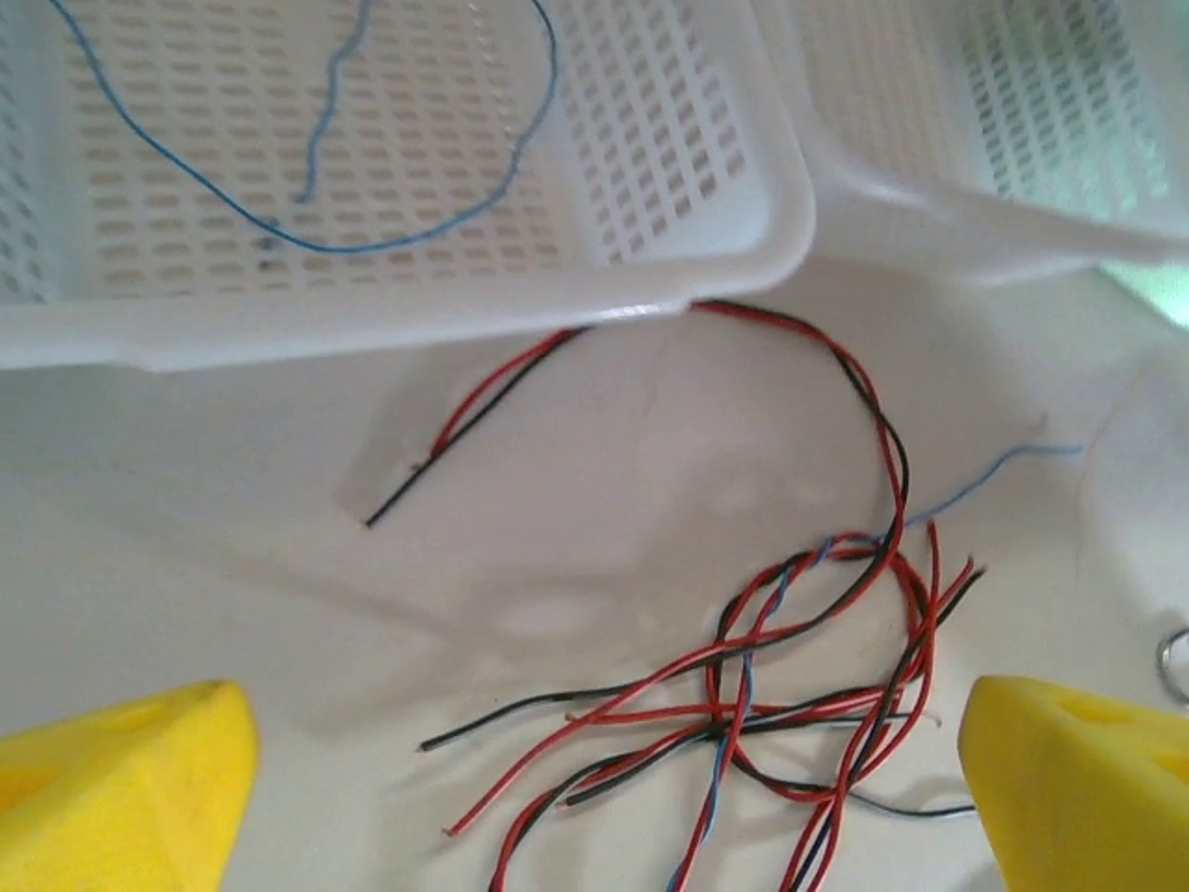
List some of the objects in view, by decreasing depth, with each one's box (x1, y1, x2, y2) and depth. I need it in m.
white plastic basket: [764, 0, 1189, 282], 0.447 m
red and black wire: [366, 301, 983, 892], 0.311 m
blue wire: [295, 0, 375, 204], 0.310 m
white plastic basket: [0, 0, 814, 368], 0.282 m

